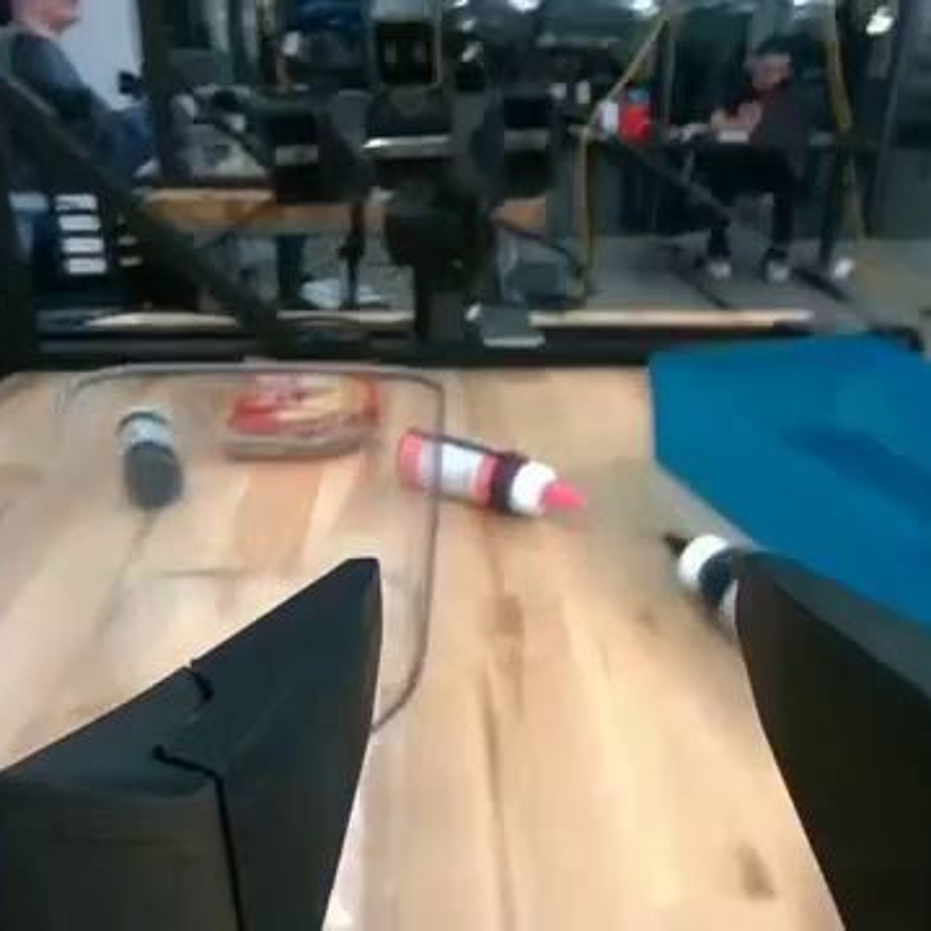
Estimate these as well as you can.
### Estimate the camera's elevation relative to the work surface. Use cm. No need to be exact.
24 cm

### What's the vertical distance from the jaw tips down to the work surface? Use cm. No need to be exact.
18 cm

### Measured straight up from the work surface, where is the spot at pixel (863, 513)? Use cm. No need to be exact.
6 cm

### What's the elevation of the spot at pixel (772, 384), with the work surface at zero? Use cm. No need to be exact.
3 cm

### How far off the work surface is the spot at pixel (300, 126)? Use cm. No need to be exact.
20 cm

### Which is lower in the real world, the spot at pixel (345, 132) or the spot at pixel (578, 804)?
the spot at pixel (578, 804)

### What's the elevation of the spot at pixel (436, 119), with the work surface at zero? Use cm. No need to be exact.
21 cm

